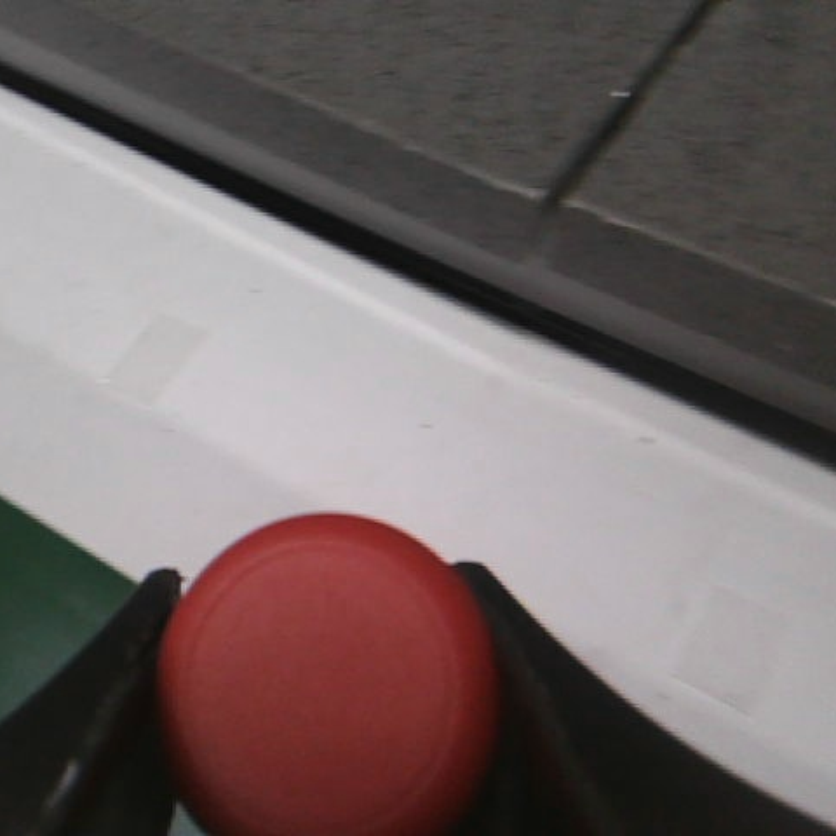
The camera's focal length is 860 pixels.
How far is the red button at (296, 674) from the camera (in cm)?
9.0
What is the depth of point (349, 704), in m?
0.091
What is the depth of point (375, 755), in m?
0.089
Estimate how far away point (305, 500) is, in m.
0.361
